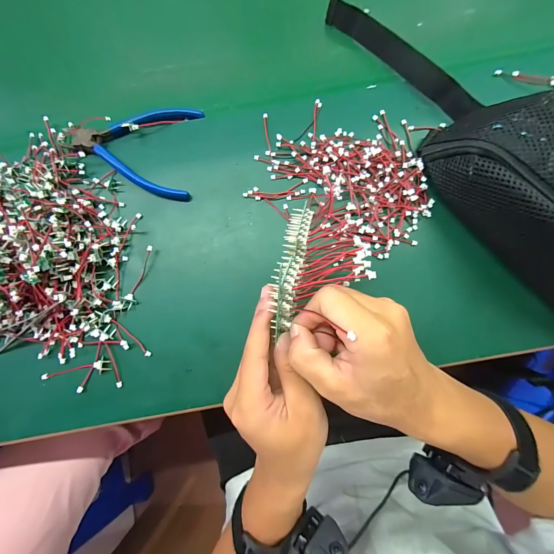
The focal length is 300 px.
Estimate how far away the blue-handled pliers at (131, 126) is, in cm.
31.3
